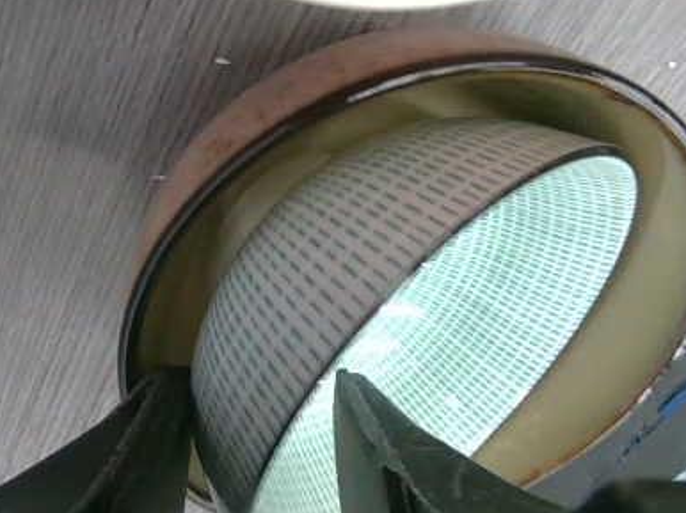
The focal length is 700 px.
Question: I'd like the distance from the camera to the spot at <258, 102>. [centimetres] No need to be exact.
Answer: Its depth is about 12 centimetres.

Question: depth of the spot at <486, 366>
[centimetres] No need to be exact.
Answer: Estimated at 19 centimetres.

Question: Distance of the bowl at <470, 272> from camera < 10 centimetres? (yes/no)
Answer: No.

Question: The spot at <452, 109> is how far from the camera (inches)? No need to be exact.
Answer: 5 inches, roughly.

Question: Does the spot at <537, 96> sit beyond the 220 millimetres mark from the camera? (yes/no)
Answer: No.

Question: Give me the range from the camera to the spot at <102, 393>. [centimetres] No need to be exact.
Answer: The depth is 22 centimetres.

